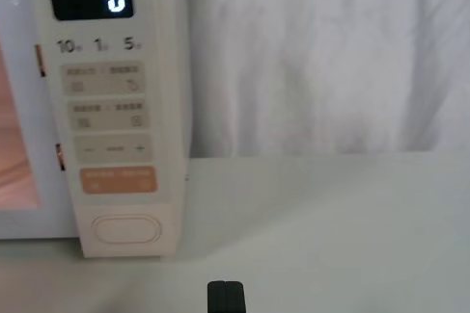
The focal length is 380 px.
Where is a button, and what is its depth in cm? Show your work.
Position in the image: (124, 229)
Edge pixels: (94, 230), (160, 228)
Size in pixels = sqrt((160 - 94)**2 + (230 - 228)**2) = 66 px
Physical size ~ 5.5 cm
Distance = focal length * physical size / size in pixels = 380 * 5.5 / 66 = 31.7 cm
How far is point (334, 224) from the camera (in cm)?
38.1
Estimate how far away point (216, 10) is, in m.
0.527
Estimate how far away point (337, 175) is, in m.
0.474
